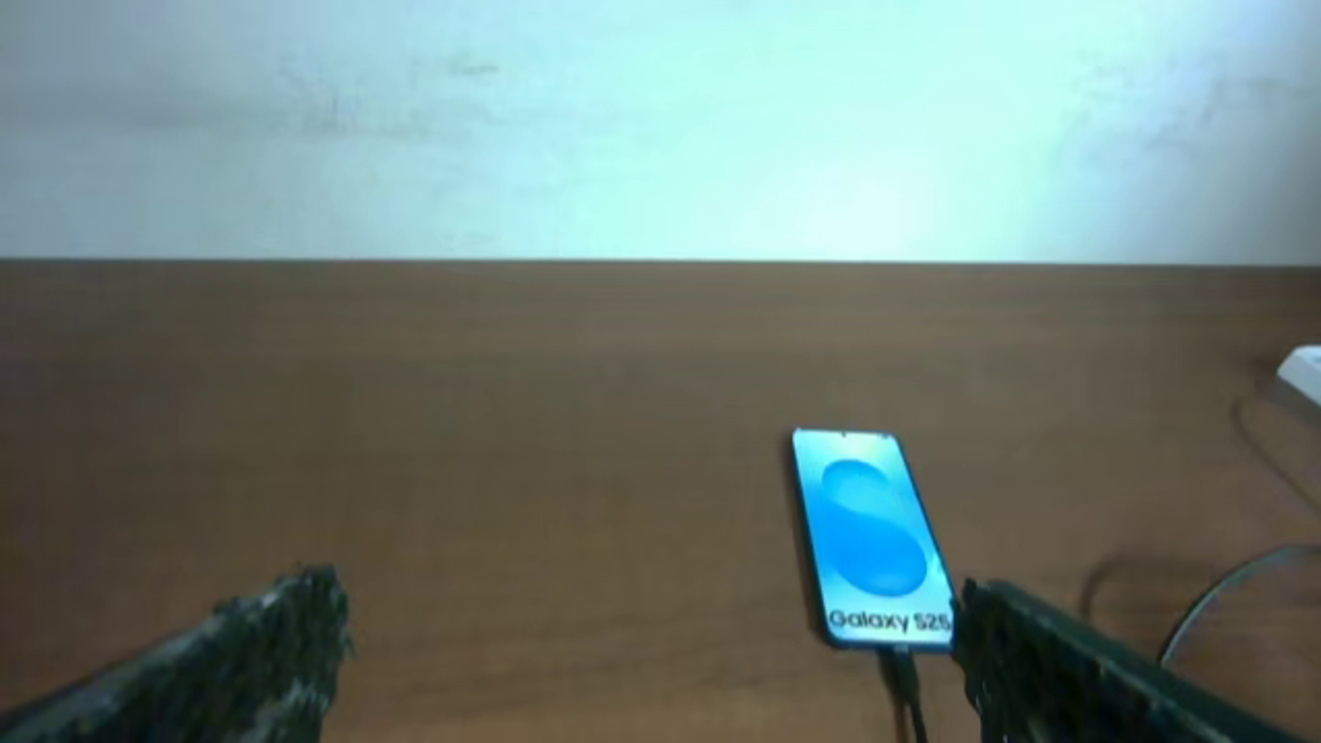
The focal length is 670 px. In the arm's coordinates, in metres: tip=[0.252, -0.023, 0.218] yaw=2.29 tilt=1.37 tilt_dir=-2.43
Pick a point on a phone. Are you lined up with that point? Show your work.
Phone: at (878, 566)
Spot straight below the gripper: below the picture
Error right in the picture ≈ 0.136 m
Error up in the picture ≈ 0.177 m
Picture right, in the arm's axes = (cos(yaw), sin(yaw)) = (cos(2.29), sin(2.29)) = (-0.659, 0.752)
Picture up, in the arm's axes = (-sin(yaw), cos(yaw)) = (-0.752, -0.659)
Move = error right × picture right + error up × picture up = 0.136 × (-0.659, 0.752) + 0.177 × (-0.752, -0.659) = (-0.223, -0.014) m
Goal = tip + move = (0.252, -0.023) + (-0.223, -0.014) = (0.029, -0.037) m
Distance to move = √((-0.223)² + (-0.014)²) = 0.223 m
Lined up (within 0.02 m)? 0.223 ≥ 0.02, so no
